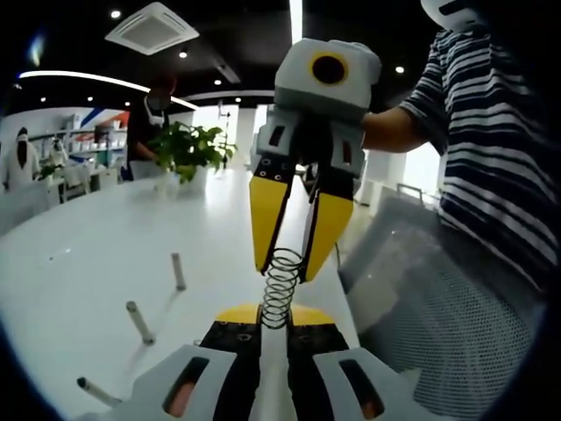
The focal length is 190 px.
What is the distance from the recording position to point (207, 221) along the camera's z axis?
48.1 centimetres

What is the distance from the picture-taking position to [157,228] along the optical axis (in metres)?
0.398

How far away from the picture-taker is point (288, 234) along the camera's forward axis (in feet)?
1.510

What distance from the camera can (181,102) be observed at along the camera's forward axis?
4.241 meters

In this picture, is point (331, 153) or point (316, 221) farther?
point (331, 153)

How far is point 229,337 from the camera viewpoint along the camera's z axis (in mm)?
69

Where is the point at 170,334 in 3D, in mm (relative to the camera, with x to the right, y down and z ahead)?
(-121, 133, 152)

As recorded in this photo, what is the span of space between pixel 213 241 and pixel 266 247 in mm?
322

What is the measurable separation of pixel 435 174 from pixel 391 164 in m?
1.345

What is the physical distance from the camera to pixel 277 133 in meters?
0.123

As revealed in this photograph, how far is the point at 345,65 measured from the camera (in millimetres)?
94

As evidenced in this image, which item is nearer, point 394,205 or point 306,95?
point 306,95

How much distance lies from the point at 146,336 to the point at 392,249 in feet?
1.137

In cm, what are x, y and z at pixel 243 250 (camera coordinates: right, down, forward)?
(-7.0, 6.7, 36.2)

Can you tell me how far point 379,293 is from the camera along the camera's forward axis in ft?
0.762

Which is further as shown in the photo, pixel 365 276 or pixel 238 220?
pixel 238 220

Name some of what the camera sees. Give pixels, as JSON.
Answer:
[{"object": "spring", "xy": [280, 288]}]

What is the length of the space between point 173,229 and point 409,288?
0.490 m
